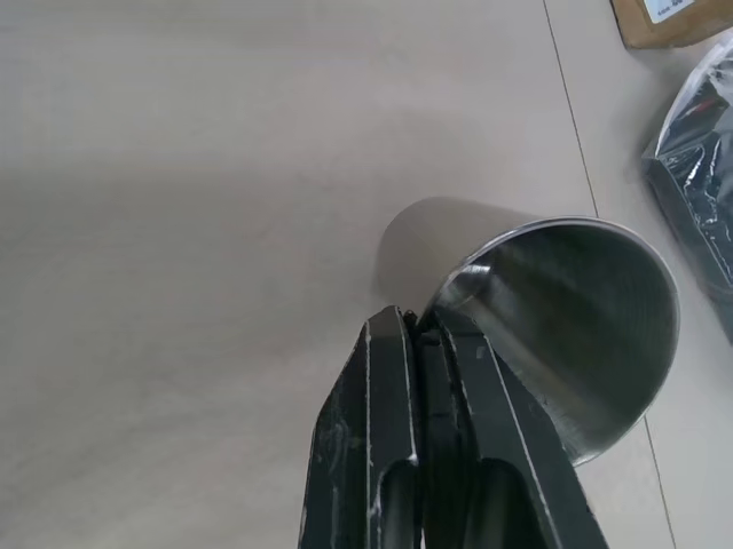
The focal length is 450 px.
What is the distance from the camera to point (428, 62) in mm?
192

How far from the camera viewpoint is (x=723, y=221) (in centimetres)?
24.2

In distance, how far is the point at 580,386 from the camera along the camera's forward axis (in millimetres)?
114

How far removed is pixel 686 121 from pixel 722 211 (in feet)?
0.175

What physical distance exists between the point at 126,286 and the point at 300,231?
56mm

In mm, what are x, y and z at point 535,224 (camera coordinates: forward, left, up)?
(82, -32, 9)

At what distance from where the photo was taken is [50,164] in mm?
118

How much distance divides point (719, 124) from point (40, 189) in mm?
309

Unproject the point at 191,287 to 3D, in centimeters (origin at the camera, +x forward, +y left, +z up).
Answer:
(13.4, 5.1, -0.4)

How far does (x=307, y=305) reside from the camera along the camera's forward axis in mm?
151

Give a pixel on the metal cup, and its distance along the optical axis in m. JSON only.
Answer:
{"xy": [540, 310], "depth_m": 0.131}

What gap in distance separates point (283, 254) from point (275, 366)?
3.7 cm

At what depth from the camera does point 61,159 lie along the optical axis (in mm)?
120

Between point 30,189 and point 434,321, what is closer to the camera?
point 434,321

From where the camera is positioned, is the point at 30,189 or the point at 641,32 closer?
the point at 30,189

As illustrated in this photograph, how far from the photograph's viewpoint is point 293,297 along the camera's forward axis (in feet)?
0.488

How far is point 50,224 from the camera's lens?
117 mm

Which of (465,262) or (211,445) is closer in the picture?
(465,262)
